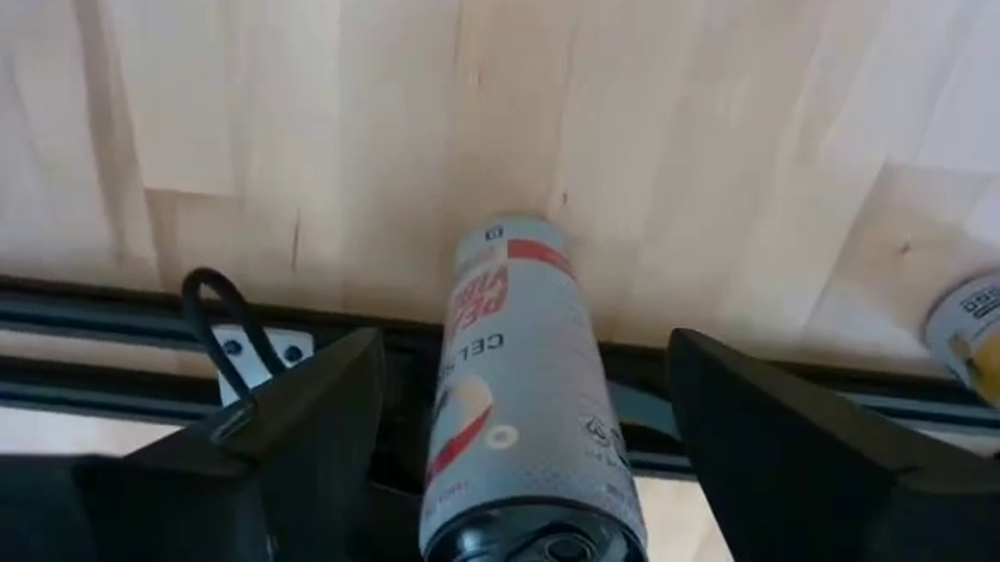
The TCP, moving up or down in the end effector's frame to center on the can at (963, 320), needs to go 5.9 cm down.
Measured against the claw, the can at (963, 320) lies right.
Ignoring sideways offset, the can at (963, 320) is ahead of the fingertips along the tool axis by 13.6 cm.
